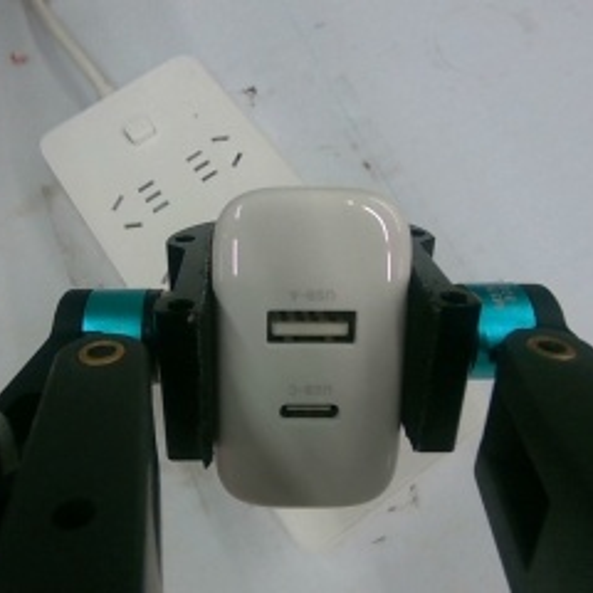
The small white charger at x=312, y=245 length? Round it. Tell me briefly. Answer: Somewhere around 6 centimetres.
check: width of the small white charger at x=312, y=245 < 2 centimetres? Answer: no
